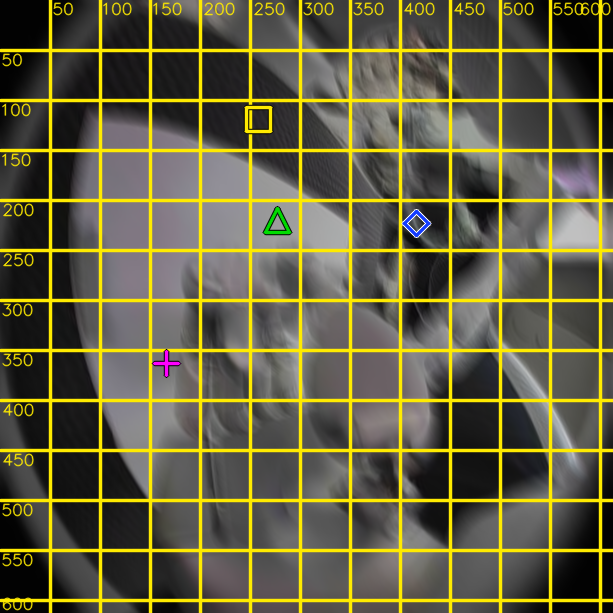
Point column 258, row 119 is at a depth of 12 centimetres.
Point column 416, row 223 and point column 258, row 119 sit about 123 centimetres from each other.
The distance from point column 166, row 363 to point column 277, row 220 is 15 centimetres.
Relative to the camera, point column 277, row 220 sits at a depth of 17 centimetres.
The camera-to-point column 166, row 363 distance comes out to 10 centimetres.
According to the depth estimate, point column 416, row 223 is 97 centimetres from the camera.
